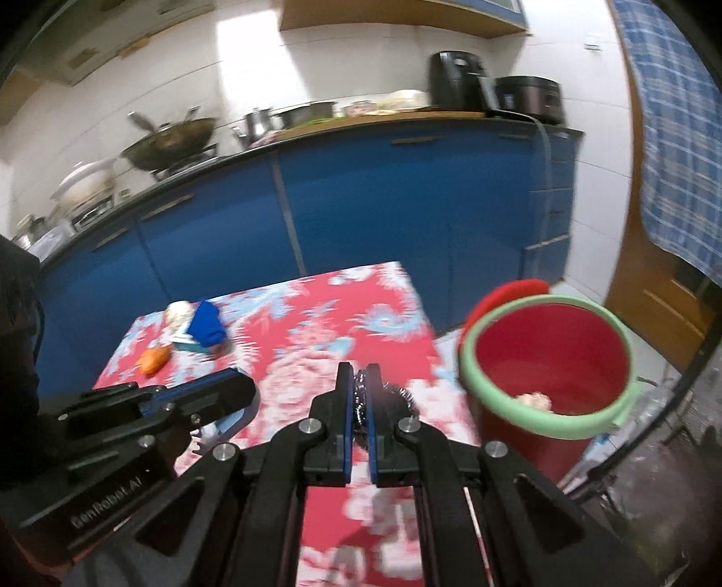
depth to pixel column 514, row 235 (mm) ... 888
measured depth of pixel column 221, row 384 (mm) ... 108
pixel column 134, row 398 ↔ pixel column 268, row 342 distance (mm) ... 247
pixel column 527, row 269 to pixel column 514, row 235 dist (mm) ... 201
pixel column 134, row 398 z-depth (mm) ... 93
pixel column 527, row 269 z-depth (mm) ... 995
